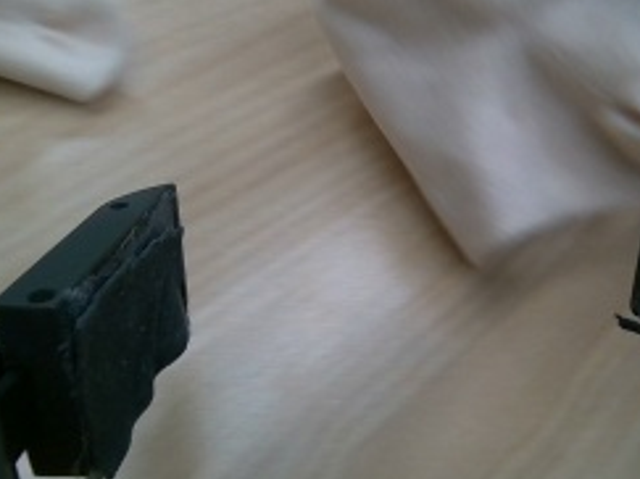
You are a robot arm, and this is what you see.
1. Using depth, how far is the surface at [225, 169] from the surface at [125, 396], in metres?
0.082m
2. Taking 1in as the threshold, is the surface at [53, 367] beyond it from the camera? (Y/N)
Y
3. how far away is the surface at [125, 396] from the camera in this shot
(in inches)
3.1in
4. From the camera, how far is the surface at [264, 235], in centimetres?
14.1cm
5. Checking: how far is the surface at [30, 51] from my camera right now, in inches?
5.9in
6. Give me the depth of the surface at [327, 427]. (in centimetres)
11.7cm
